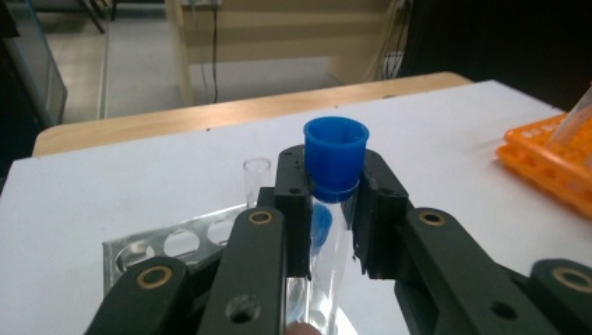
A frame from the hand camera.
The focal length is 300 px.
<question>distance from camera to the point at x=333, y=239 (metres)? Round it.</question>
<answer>0.10</answer>
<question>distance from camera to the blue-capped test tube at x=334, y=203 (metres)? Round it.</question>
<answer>0.09</answer>
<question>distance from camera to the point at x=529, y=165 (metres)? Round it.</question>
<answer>0.35</answer>
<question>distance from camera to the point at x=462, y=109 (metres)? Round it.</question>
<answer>0.51</answer>
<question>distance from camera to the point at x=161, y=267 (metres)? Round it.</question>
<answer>0.06</answer>
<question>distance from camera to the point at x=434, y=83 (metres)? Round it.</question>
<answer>0.64</answer>
